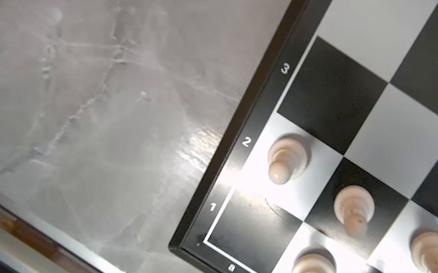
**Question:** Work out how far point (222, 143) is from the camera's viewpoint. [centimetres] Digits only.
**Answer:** 14.5

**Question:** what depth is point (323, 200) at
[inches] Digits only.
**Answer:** 5.2

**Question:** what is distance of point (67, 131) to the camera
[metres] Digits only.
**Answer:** 0.188

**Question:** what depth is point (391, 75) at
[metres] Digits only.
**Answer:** 0.115

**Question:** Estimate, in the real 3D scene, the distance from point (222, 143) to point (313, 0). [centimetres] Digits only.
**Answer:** 6.4

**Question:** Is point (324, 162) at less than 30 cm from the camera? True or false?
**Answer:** true

